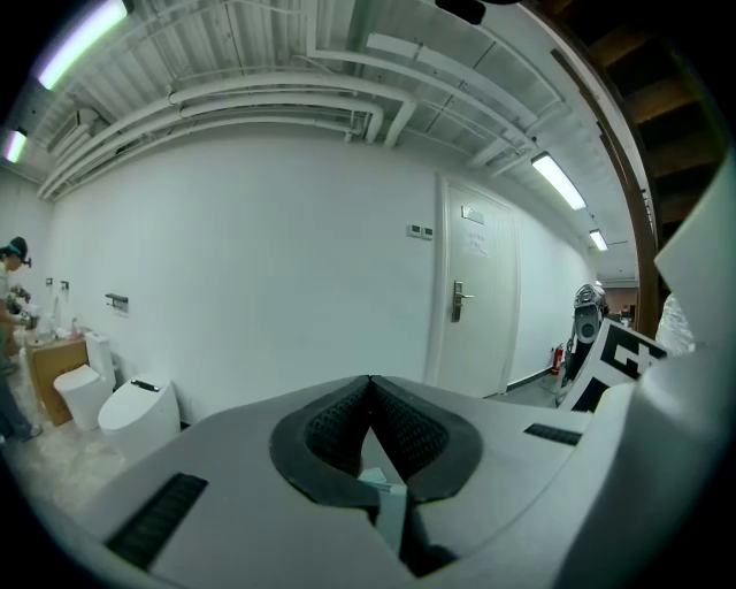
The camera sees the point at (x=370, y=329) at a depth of 1.32 m.
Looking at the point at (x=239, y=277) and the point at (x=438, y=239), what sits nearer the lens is the point at (x=239, y=277).
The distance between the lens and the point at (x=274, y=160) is 1.17 m.
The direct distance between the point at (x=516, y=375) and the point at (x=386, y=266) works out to 2.26 m.
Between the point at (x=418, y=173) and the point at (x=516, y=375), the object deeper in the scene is the point at (x=516, y=375).
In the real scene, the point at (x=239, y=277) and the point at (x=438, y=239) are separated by 1.67 m, point to point.
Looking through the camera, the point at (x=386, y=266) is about 1.36 m away.
